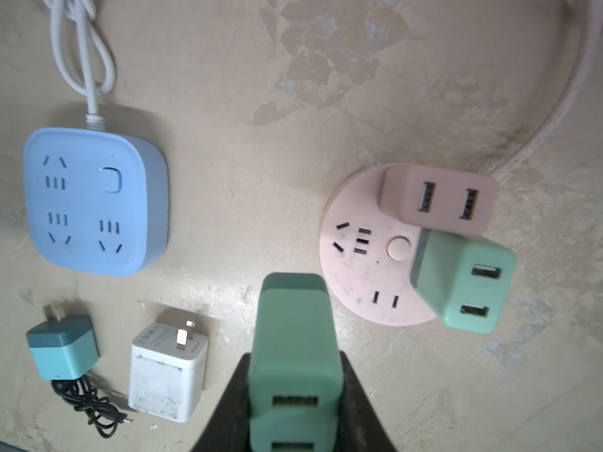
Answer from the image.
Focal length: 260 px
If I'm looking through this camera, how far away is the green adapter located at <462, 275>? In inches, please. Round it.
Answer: It's roughly 5 inches from the lens.
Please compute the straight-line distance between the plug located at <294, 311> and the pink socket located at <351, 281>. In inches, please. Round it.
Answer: approx 4 inches
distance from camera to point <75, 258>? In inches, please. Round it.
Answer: I'd estimate 8 inches.
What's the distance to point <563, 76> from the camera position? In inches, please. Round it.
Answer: I'd say 7 inches.
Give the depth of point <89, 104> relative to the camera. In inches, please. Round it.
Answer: Close to 7 inches.
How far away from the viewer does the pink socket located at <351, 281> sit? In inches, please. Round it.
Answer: Roughly 7 inches from the viewpoint.
